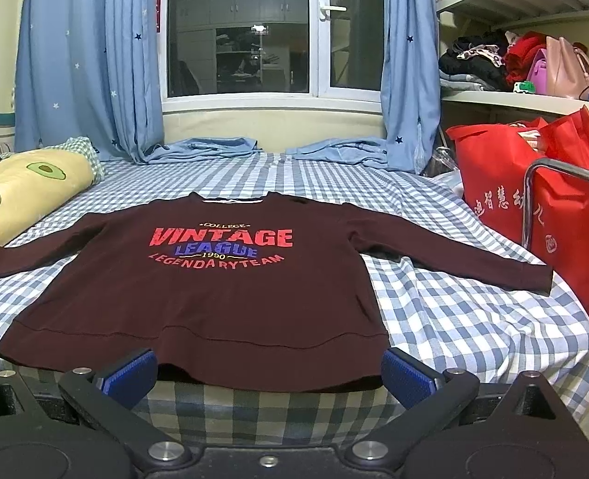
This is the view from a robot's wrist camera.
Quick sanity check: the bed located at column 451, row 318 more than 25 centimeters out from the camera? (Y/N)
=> Y.
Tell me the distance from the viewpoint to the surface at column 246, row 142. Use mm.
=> I'd estimate 1641 millimeters.
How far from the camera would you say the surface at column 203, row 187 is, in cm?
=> Looks like 103.8 centimeters.
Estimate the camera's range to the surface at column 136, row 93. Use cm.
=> It's roughly 138.5 centimeters from the lens.
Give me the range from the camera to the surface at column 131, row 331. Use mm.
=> It's about 371 millimeters away.
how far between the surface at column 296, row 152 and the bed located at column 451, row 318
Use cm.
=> Roughly 133.4 centimeters in a straight line.
